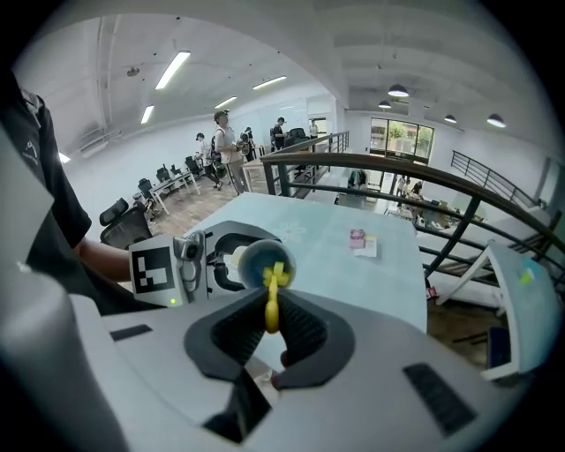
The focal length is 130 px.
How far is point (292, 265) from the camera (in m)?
0.17
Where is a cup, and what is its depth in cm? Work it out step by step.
Location: (261, 254)
Opposite edges: (238, 264), (295, 262)
Size in the image = √((295 - 238)² + (264 - 262)²) = 57 px
Real size ≈ 7.6 cm
Distance from the camera = focal length × real size / size in the image = 130 × 7.6 / 57 = 17.3 cm
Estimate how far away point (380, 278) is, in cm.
37.3
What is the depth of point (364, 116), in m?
4.24
